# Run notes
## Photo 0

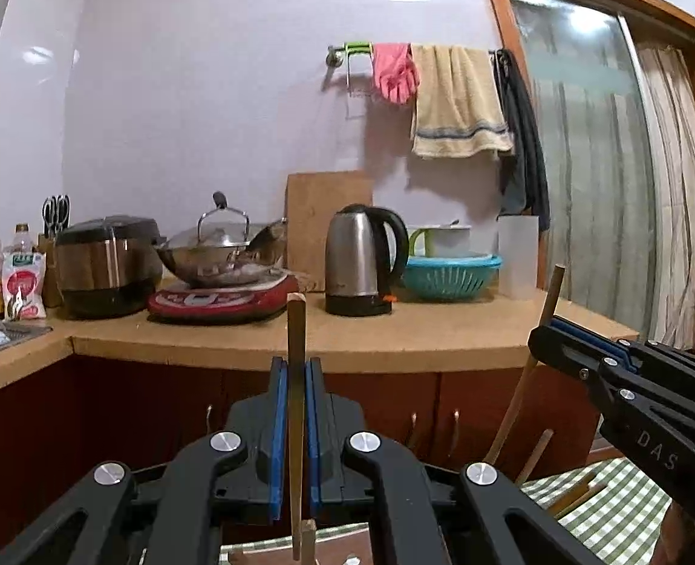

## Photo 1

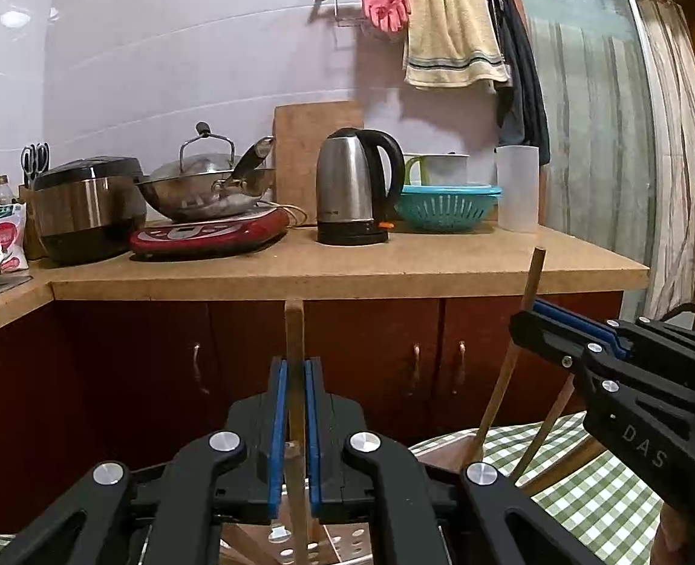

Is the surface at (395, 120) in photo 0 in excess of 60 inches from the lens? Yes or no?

no

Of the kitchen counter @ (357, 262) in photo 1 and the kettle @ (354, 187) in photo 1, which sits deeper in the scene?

the kettle

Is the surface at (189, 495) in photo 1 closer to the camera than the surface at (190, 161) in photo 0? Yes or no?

yes

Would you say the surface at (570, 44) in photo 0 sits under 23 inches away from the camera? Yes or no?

no

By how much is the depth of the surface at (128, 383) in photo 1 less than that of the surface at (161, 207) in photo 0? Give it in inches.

20.6 inches

